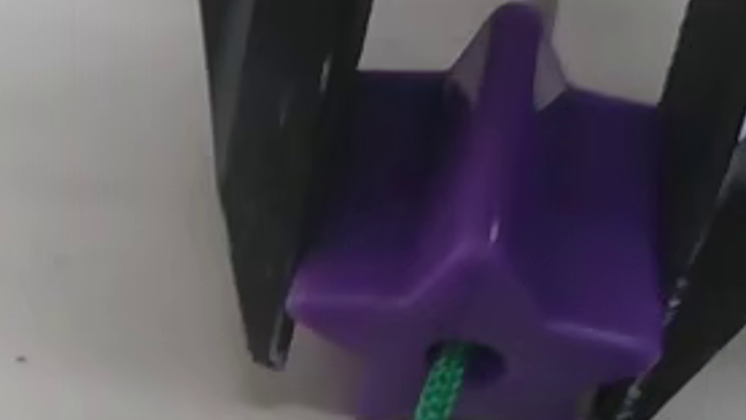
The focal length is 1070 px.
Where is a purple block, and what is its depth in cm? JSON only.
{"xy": [491, 222], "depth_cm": 8.1}
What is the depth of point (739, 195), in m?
0.08
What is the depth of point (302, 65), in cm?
8.2
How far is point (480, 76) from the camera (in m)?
0.09
